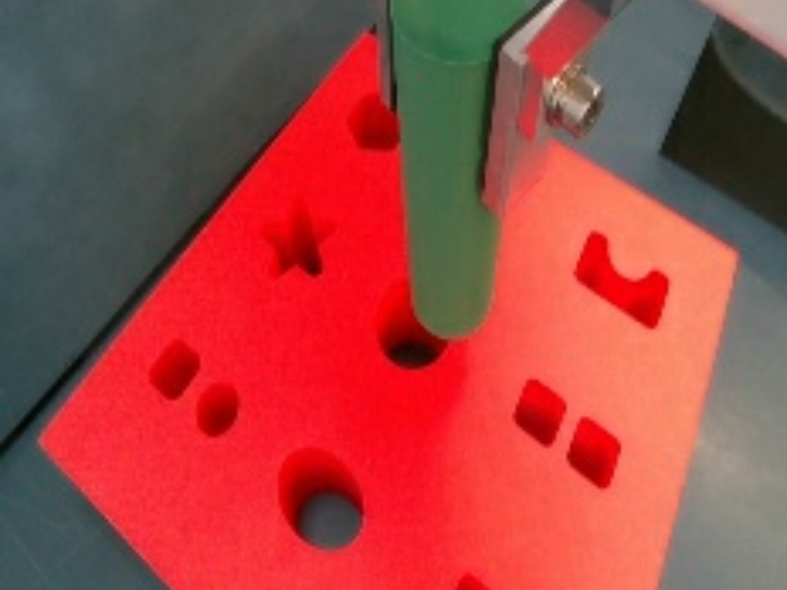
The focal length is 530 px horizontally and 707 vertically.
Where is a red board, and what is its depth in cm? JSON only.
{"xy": [530, 476], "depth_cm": 21.3}
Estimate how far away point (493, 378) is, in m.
0.231
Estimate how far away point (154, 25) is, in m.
0.299
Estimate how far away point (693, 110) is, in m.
0.327
